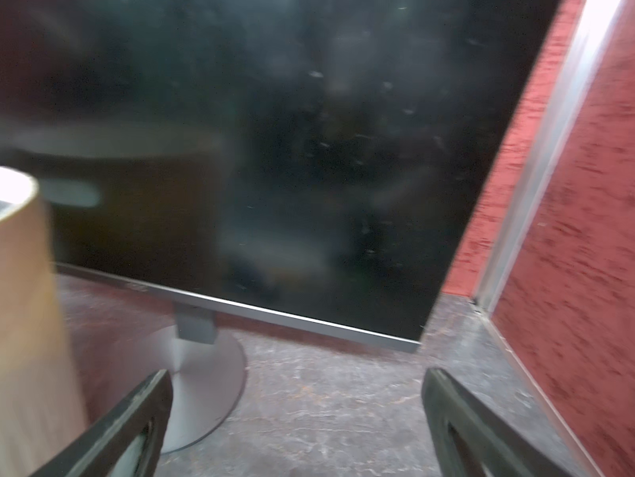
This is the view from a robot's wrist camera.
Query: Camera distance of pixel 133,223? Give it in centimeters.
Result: From the viewpoint of this photo, pixel 133,223 is 24.8 cm away.
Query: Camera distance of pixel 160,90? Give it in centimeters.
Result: From the viewpoint of this photo, pixel 160,90 is 19.8 cm away.
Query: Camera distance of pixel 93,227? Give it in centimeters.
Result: From the viewpoint of this photo, pixel 93,227 is 25.3 cm away.
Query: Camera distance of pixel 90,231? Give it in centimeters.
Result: From the viewpoint of this photo, pixel 90,231 is 25.5 cm away.
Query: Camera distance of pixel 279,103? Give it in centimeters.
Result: From the viewpoint of this photo, pixel 279,103 is 19.7 cm away.
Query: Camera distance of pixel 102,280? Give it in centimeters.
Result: From the viewpoint of this photo, pixel 102,280 is 28.1 cm away.
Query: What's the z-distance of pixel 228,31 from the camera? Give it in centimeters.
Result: Along the camera's viewing axis, pixel 228,31 is 18.0 cm out.
